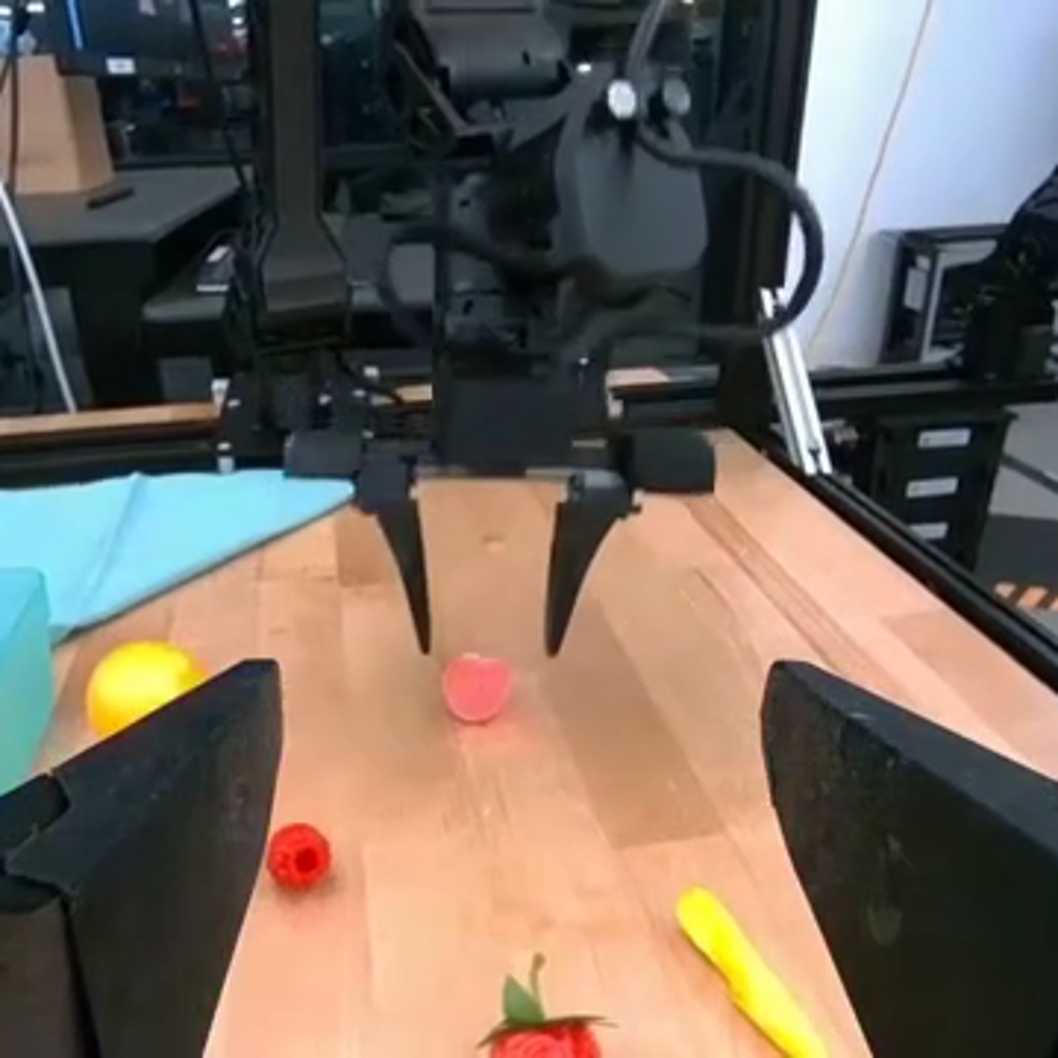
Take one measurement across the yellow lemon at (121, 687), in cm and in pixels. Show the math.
Actual size ≈ 4.4 cm
Endpoints: (89, 707), (180, 653)
Size in the image = √((180 − 89)² + (707 − 653)²) = 106 px
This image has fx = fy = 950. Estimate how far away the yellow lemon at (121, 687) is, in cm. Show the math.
Distance from the camera = focal length × actual size ÷ size in the image = 950 × 4.4 ÷ 106 = 39.4 cm
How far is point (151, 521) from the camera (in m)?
0.646
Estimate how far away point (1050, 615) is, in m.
2.139
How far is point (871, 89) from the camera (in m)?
3.001
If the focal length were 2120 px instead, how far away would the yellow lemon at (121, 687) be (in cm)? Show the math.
Distance from the camera = focal length × actual size ÷ size in the image = 2120 × 4.4 ÷ 106 = 88.0 cm
